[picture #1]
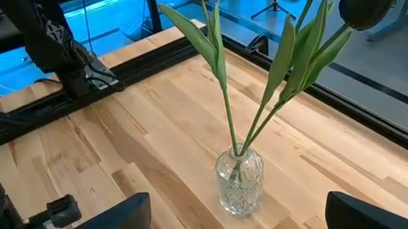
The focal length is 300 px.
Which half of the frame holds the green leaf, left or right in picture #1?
right
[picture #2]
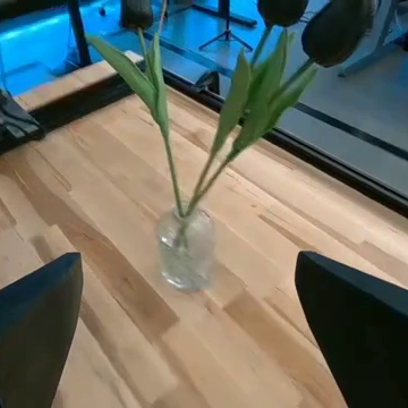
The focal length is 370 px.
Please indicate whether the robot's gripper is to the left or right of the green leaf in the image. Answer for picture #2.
right
